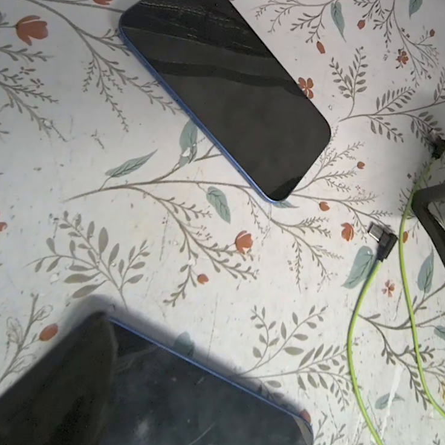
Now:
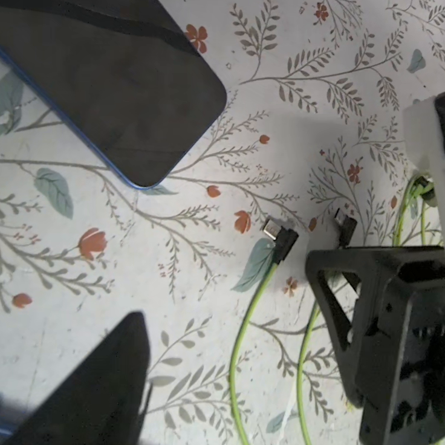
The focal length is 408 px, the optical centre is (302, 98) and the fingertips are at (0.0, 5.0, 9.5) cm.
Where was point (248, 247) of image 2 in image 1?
[353, 253]
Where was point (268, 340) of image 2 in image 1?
[372, 330]
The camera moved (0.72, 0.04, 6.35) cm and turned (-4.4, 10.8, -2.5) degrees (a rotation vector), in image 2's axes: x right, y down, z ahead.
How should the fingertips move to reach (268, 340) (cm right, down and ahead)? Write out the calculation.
Match in image 1: (372, 330)
Lens distortion: small
Without the rotation = (372, 330) rotated by (4.4, -10.8, 2.5) degrees = (284, 289)
Disparity in y = 289 - 340 = -51 px
Pixels from centre = 289 - 98 = 191 px
Depth = (focal length * move down - pixels from centre * move ahead) / disparity = (408 * 0.04 - 191 * 6.35) / (-51) = (16.32 - 1212.85) / (-51) = -1196.53 / (-51) = 23.5 cm
Right of the camera ≈ -1.9 cm
Down from the camera ≈ 13.0 cm
Offset = (right, down, depth) - fingertips = (-1.9, 13.0, 23.5) - (0.0, 5.0, 9.5) = (-1.9, 8.0, 14.0) cm
If I closed now, would that point be between the fingertips? no
